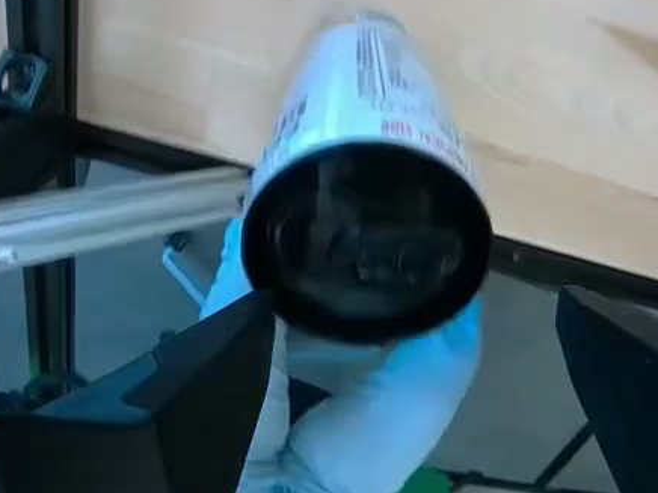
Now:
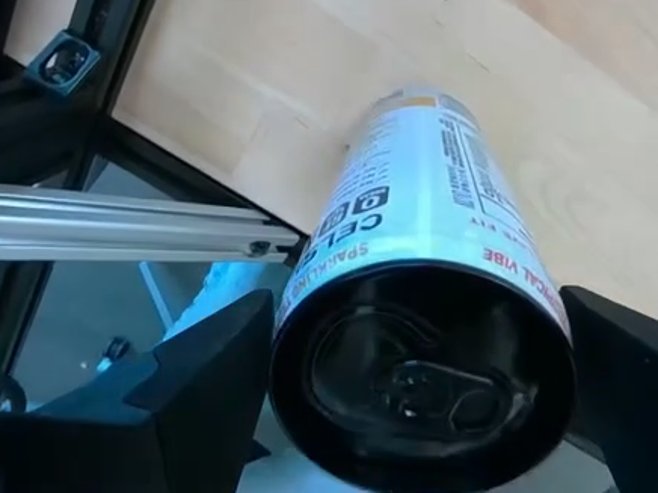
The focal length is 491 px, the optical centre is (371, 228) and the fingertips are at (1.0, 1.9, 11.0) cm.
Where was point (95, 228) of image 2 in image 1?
[95, 218]
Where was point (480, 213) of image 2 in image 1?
[381, 98]
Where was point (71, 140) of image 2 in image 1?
[49, 150]
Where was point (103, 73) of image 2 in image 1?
[55, 79]
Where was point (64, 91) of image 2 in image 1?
[25, 106]
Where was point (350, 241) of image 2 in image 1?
[277, 150]
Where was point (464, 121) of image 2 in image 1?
[384, 28]
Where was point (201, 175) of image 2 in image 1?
[177, 151]
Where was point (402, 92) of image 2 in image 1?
[327, 19]
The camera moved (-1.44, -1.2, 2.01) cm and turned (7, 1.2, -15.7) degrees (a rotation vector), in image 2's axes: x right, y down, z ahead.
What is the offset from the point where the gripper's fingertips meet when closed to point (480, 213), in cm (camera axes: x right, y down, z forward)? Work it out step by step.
Same point in image 1: (381, 98)
Lens distortion: small
With the camera's turn undone = (381, 98) rotated by (-7, -1.2, 15.7) degrees = (397, 166)
Shift in x = 397 − 480 = -83 px
Pixels from centre = 397 − 371 = 26 px
Depth = (focal length × move right − pixels from centre × move ahead) / shift = (491 × (-1.44) − 26 × 2.01) / (-83) = (-707.04 − 52.26) / (-83) = -759.3 / (-83) = 9.1 cm
Right of the camera = (x − centre x) × depth / focal length = (480 − 371) × 9.1 / 491 = 2.0 cm
Down from the camera = (y − centre y) × depth / focal length = (213 − 228) × 9.1 / 491 = -0.3 cm
Offset = (right, down, depth) − fingertips = (2.0, -0.3, 9.1) − (1.0, 1.9, 11.0) = (1.0, -2.2, -1.9) cm
Would the fingertips close on that exact spot? no
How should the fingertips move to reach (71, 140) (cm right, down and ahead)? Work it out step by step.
Same point in image 1: (49, 150)
Lens distortion: small, but there's too little parallax to triangulate reliably
Estimated depth ≈ 21.4 cm
Right of the camera = (x − centre x) × depth / focal length = (71 − 371) × 21.4 / 491 = -13.1 cm
Down from the camera = (y − centre y) × depth / focal length = (140 − 228) × 21.4 / 491 = -3.8 cm
Offset = (right, down, depth) − fingertips = (-13.1, -3.8, 21.4) − (1.0, 1.9, 11.0) = (-14.1, -5.7, 10.4) cm
Would the fingertips close on that exact spot? no
